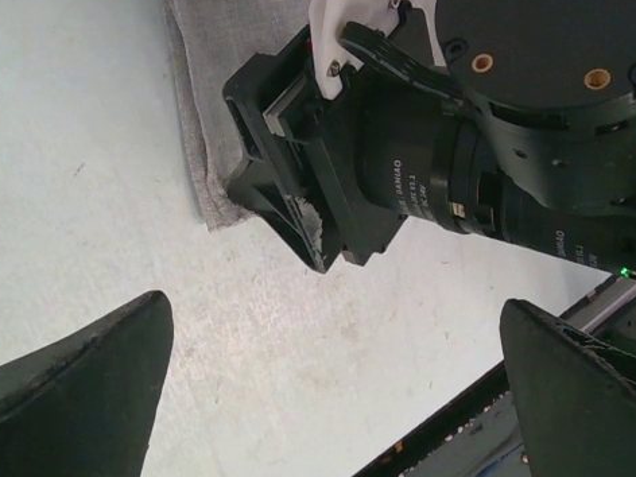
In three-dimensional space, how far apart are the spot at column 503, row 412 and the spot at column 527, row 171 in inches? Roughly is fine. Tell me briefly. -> Roughly 17in in a straight line.
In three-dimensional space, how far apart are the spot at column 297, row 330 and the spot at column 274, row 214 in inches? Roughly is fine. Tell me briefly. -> Roughly 4in in a straight line.
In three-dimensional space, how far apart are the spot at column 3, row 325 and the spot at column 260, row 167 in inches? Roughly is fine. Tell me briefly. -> Roughly 5in in a straight line.
